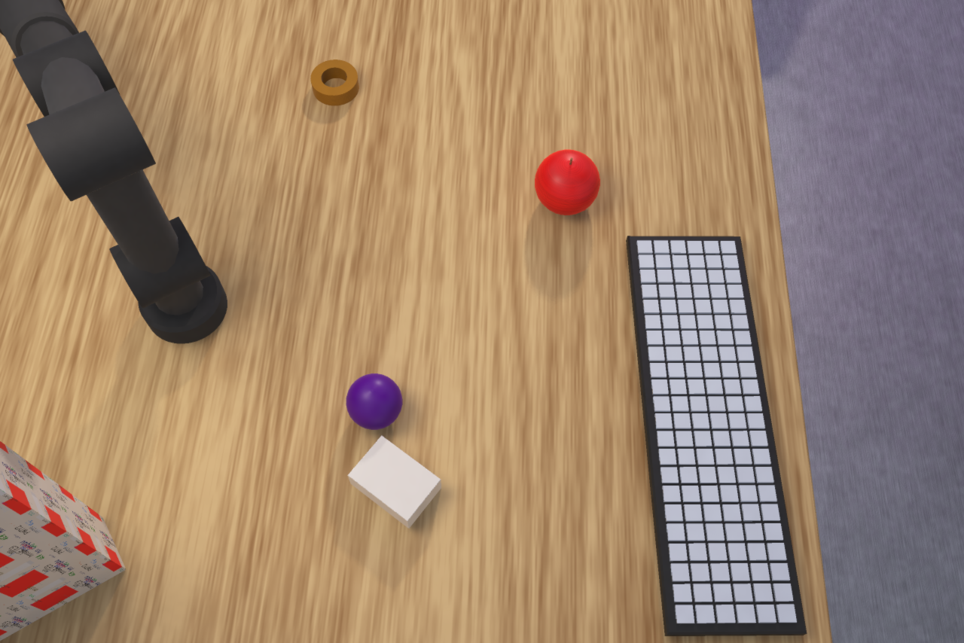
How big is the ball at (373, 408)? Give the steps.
Real size ≈ 5.5 cm
Edge pixels: (373, 373), (373, 429)
Apparent size = 429 - 373 = 56 px
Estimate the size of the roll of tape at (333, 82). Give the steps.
Real size ≈ 5.7 cm
Edge pixels: (312, 85), (358, 79)
Apparent size = √((358 - 312)² + (85 - 79)²) = 46 px
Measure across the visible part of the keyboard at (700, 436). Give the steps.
Real size ≈ 13.2 cm
Edge pixels: (645, 442), (772, 429)
Apparent size = √((772 - 645)² + (442 - 429)²) = 128 px
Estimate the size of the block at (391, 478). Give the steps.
Real size ≈ 7.8 cm
Edge pixels: (363, 457), (426, 505)
Apparent size = √((426 - 363)² + (505 - 457)²) = 79 px
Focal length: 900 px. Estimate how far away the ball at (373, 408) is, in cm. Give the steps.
Depth = focal length · real size / apparent size = 900 · 5.5 / 56 = 88.4 cm
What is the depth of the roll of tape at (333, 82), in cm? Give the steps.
Depth = focal length · real size / apparent size = 900 · 5.7 / 46 = 111.5 cm
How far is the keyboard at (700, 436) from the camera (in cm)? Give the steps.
Depth = focal length · real size / apparent size = 900 · 13.2 / 128 = 92.8 cm
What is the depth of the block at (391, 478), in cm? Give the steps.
Depth = focal length · real size / apparent size = 900 · 7.8 / 79 = 88.9 cm
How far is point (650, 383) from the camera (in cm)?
93.8
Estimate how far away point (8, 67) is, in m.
1.13
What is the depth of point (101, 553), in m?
0.80
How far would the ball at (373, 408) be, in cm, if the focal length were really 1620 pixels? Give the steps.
Depth = focal length · real size / apparent size = 1620 · 5.5 / 56 = 159.1 cm
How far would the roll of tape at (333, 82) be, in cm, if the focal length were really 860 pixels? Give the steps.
Depth = focal length · real size / apparent size = 860 · 5.7 / 46 = 106.6 cm
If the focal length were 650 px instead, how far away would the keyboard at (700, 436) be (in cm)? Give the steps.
Depth = focal length · real size / apparent size = 650 · 13.2 / 128 = 67.0 cm
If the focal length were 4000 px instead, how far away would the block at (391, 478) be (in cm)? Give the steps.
Depth = focal length · real size / apparent size = 4000 · 7.8 / 79 = 394.9 cm
